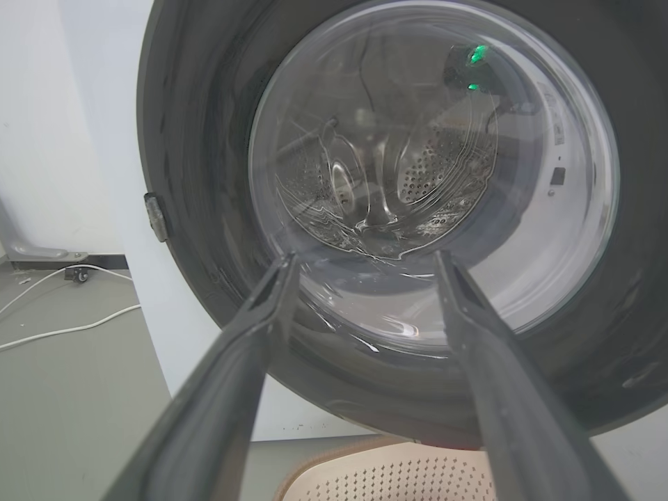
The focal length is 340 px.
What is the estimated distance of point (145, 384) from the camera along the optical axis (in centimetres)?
73.6

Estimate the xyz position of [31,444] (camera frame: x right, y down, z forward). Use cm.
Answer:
(-52.0, 33.5, 62.8)

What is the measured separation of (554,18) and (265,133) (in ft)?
0.94

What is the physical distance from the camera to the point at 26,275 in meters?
1.07

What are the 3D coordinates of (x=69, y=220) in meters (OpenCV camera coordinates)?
(-0.737, -0.083, 1.022)

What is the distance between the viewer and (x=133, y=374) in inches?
29.93

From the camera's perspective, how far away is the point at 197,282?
15.15 inches

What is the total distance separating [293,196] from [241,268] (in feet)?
0.33

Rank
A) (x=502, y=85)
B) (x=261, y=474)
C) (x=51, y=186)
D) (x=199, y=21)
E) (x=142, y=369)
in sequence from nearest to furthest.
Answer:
(x=199, y=21) < (x=502, y=85) < (x=261, y=474) < (x=142, y=369) < (x=51, y=186)

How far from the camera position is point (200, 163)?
0.34 m

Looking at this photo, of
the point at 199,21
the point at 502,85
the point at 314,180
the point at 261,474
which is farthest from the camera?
the point at 261,474

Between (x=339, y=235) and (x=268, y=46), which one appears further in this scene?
(x=339, y=235)

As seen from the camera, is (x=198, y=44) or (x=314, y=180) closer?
(x=198, y=44)

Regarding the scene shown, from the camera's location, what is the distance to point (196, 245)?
36.6 centimetres

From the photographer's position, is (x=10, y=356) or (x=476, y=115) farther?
(x=10, y=356)

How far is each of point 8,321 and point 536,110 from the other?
122.2cm

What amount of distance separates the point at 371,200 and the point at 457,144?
12.4 cm

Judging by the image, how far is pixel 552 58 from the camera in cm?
29.7

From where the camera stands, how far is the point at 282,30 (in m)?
0.30

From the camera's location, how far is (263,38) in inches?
11.78

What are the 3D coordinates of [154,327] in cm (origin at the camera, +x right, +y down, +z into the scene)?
(-22.5, 9.7, 46.1)

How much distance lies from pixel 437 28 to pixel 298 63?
5.39 inches
